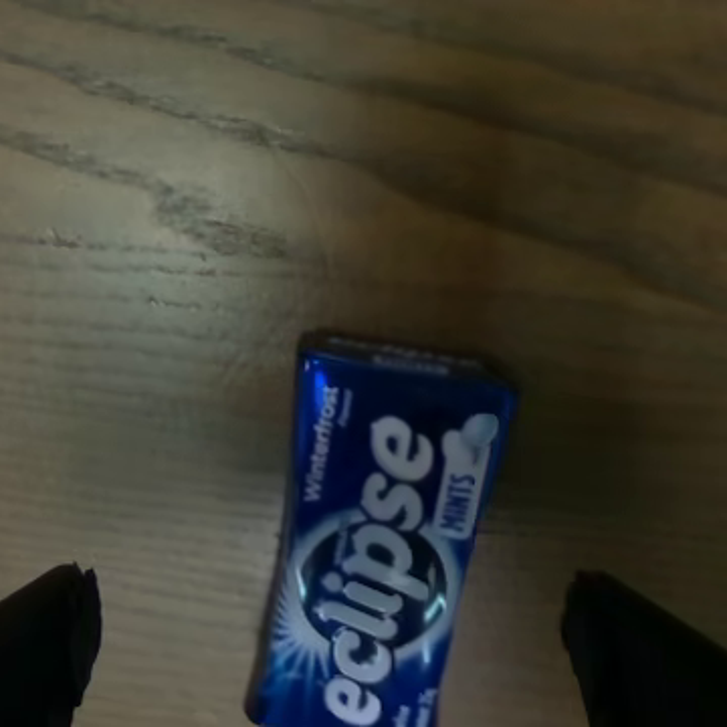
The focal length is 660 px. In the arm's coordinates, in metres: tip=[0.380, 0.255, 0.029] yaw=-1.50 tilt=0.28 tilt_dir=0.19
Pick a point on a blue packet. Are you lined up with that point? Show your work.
Blue packet: at (394, 528)
Spot straight below the gripper: (345, 528)
Offset right in the image ≈ 0.009 m
Offset up in the image ≈ 0.000 m
Image right, in the arm's axes = (cos(yaw), sin(yaw)) = (cos(-1.50), sin(-1.50)) = (0.071, -0.997)
Image up, in the arm's axes = (-sin(yaw), cos(yaw)) = (0.997, 0.071)
Move = offset right * image right + offset up * image up = 0.009 * (0.071, -0.997) + 0.000 * (0.997, 0.071) = (0.001, -0.009) m
Goal = tip + move = (0.380, 0.255) + (0.001, -0.009) = (0.381, 0.246) m
Length of the move = sqrt(0.001^2 + (-0.009)^2) = 0.009 m
Lined up (within 0.02 m)? 0.009 < 0.02, so yes
